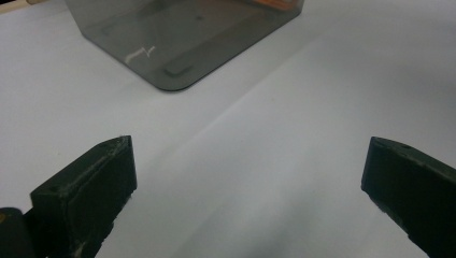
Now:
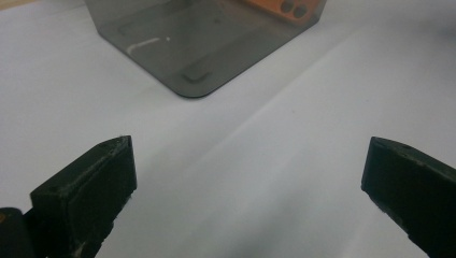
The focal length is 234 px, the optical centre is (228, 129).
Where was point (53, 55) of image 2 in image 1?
[37, 57]
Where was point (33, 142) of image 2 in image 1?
[14, 140]
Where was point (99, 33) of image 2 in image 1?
[83, 35]
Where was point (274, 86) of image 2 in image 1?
[255, 76]
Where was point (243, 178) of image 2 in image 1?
[222, 165]
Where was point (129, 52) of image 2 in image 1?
[112, 51]
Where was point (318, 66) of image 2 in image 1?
[300, 55]
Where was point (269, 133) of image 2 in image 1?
[249, 121]
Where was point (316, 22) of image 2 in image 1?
[298, 14]
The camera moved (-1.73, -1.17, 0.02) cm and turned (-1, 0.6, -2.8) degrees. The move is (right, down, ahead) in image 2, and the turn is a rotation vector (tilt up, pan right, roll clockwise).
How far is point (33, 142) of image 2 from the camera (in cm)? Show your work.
Match in image 1: (14, 140)
Lens distortion: small
With the camera's turn undone = (14, 140) rotated by (1, -0.6, 2.8) degrees = (9, 125)
Shift in x = 9 - 33 = -24 px
Pixels from centre = 9 - 228 = -219 px
Depth = (focal length * move right - pixels from centre * move ahead) / shift = (234 * (-1.73) - (-219) * 0.02) / (-24) = (-404.82 - (-4.38)) / (-24) = -400.44 / (-24) = 16.7 cm
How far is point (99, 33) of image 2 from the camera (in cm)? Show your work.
Match in image 1: (83, 35)
Lens distortion: small
With the camera's turn undone = (83, 35) rotated by (1, -0.6, 2.8) degrees = (83, 22)
Shift in x = 83 - 99 = -16 px
Pixels from centre = 83 - 228 = -145 px
Depth = (focal length * move right - pixels from centre * move ahead) / shift = (234 * (-1.73) - (-145) * 0.02) / (-16) = (-404.82 - (-2.9)) / (-16) = -401.92 / (-16) = 25.1 cm
